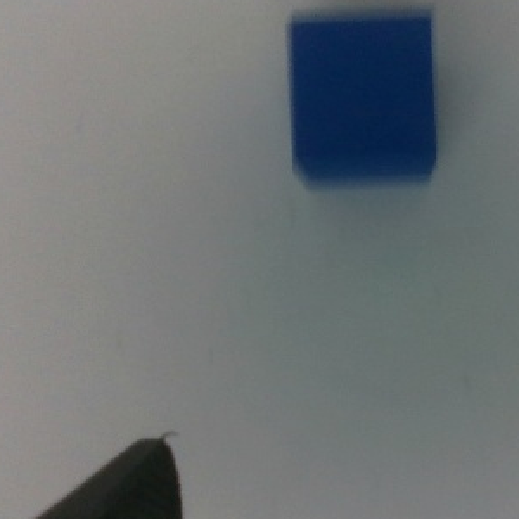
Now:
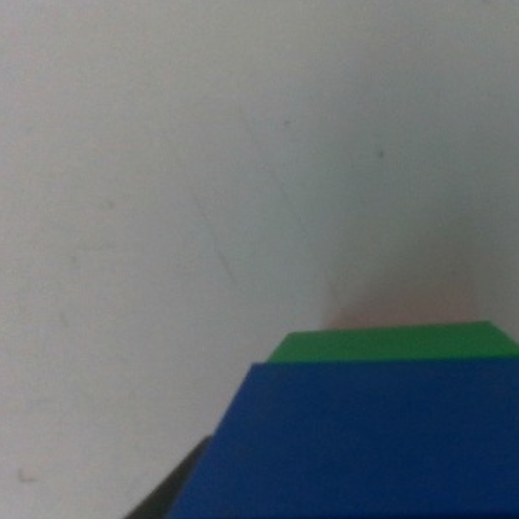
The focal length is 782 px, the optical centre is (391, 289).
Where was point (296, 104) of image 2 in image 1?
out of view
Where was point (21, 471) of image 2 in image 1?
out of view
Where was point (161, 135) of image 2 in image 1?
out of view
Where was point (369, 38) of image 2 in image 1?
out of view
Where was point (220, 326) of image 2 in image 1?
out of view
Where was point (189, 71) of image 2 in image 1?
out of view
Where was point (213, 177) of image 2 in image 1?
out of view
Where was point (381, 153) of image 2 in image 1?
out of view
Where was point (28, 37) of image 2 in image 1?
out of view
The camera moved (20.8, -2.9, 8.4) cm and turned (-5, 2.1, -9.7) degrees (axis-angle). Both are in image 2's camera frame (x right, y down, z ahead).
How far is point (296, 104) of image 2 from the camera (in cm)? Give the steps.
Match in image 1: out of view, so can't triangulate
Depth: about 23.2 cm
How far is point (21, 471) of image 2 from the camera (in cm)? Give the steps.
Match in image 1: out of view, so can't triangulate
Depth: about 23.9 cm
